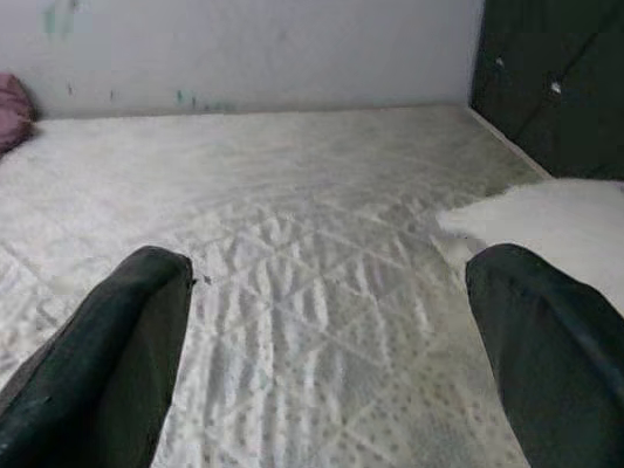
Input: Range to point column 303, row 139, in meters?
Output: 1.15
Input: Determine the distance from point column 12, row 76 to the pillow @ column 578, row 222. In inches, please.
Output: 54
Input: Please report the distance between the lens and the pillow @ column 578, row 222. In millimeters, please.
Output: 533
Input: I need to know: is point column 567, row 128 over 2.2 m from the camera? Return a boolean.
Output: false
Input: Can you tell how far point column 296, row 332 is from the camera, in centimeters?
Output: 60
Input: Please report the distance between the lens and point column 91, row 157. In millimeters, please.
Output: 1075
